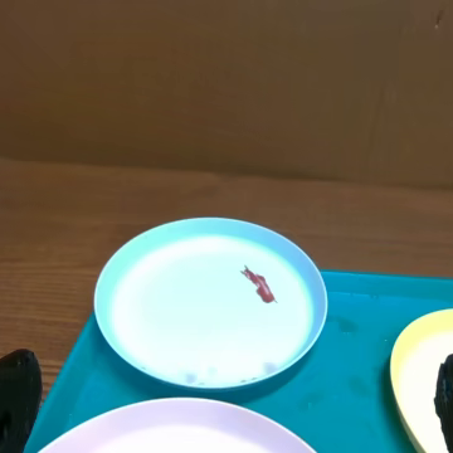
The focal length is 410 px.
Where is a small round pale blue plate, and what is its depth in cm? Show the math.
Location: (210, 302)
Edges: (93, 303), (326, 303)
Span in the image = 326 - 93 = 233 px
Actual span ~ 18.2 cm
Distance = focal length * actual span / span in the image = 410 * 18.2 / 233 = 32.0 cm
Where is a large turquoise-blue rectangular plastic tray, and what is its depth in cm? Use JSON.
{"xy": [351, 340], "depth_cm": 32.7}
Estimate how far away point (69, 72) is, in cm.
57.8
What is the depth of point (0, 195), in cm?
51.7
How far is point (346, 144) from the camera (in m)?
0.59
